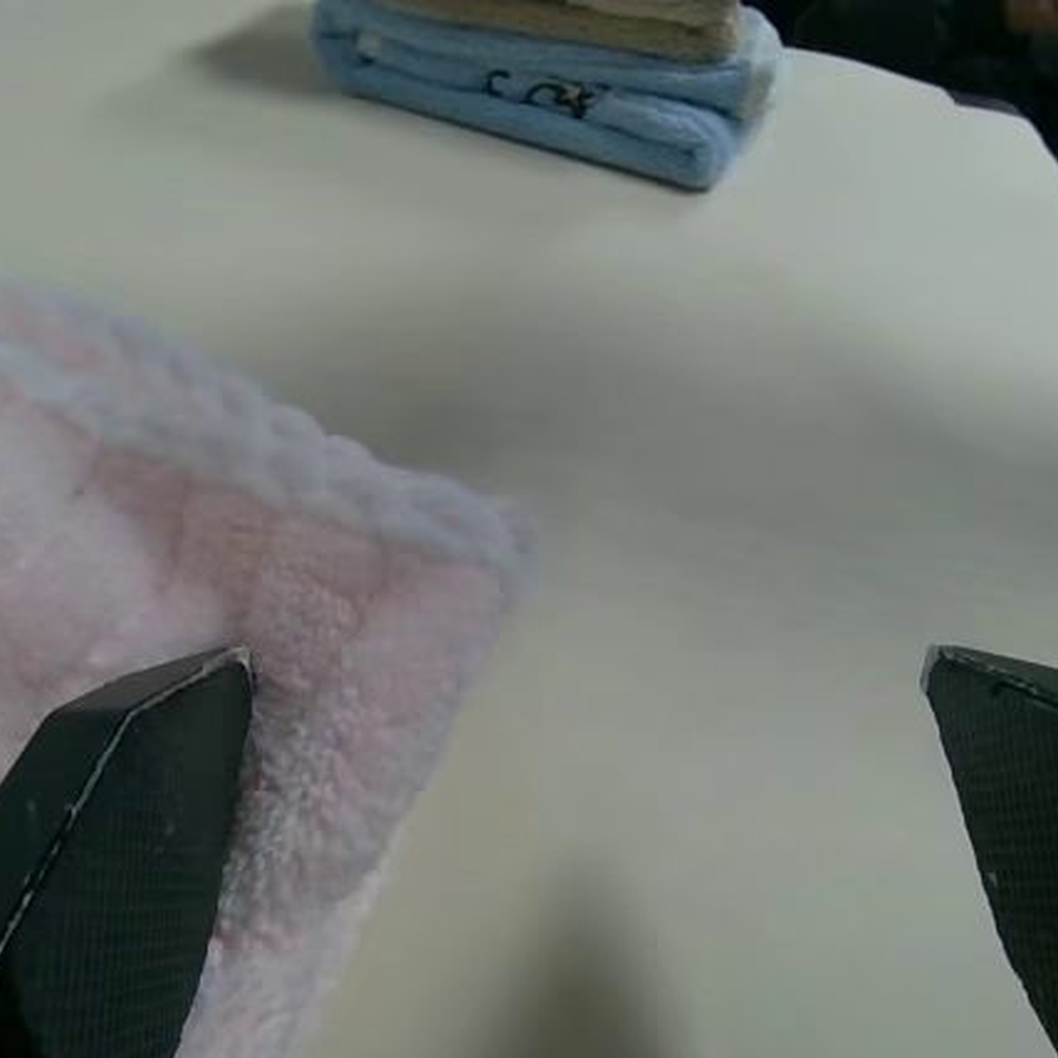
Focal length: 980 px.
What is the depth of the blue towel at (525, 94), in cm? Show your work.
Physical span ~ 15.2 cm
Edges: (345, 90), (768, 101)
Span in pixels = sqrt((768 - 345)**2 + (101 - 90)**2) = 423 px
Depth = focal length * physical span / span in pixels = 980 * 15.2 / 423 = 35.2 cm
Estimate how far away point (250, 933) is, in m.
0.09
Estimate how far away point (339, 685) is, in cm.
9.9
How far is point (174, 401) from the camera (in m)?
0.12
